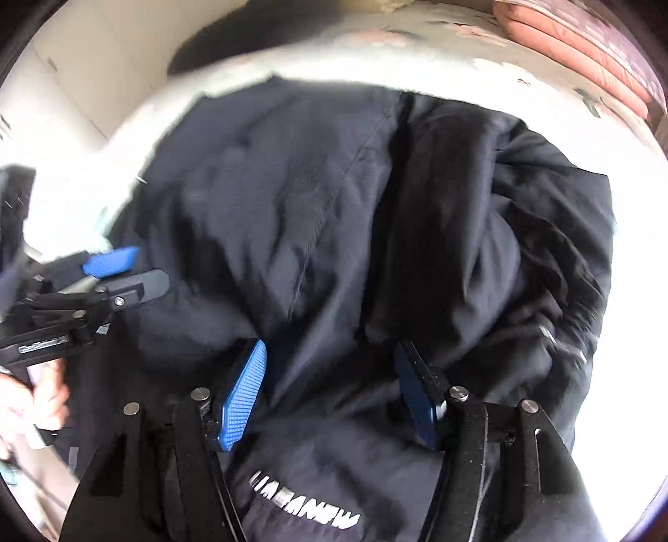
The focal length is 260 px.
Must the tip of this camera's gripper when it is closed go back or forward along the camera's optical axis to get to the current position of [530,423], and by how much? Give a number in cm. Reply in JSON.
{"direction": "back", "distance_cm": 7.5}

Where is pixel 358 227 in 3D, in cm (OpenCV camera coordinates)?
(1.3, -2.7, 13.5)

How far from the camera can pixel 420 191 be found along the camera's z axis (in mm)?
133

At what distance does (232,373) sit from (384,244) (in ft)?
0.34

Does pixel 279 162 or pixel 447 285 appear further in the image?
pixel 279 162

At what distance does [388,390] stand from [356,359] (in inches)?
0.97

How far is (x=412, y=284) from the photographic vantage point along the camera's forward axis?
0.434ft

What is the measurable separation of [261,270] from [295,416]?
0.262 ft

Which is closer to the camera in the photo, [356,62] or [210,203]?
[210,203]

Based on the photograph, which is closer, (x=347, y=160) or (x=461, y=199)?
(x=461, y=199)

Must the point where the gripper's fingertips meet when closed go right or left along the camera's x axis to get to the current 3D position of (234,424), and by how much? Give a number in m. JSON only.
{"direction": "left", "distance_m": 0.036}

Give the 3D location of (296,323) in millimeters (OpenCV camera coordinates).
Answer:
(-18, 23, 129)

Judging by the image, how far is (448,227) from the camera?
11.9 cm

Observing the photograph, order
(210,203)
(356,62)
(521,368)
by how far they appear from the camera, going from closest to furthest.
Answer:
(521,368), (210,203), (356,62)

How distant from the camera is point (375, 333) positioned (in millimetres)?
139

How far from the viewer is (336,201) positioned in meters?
0.14

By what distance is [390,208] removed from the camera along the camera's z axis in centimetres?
14.7

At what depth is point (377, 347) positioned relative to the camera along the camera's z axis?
5.39 inches

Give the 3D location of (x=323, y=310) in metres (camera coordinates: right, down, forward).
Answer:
(-0.005, 0.016, 0.127)

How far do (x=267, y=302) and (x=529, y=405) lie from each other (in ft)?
0.42

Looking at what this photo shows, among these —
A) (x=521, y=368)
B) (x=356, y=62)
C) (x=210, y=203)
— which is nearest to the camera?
(x=521, y=368)

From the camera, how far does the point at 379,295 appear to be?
14.2 centimetres

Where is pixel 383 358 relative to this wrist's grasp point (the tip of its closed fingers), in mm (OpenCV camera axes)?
(26, 7, 2)

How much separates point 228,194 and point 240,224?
0.02m

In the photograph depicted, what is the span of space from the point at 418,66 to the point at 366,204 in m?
0.31

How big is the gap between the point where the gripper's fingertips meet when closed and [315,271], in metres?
0.04

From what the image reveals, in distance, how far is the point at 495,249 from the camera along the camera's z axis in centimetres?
12.7
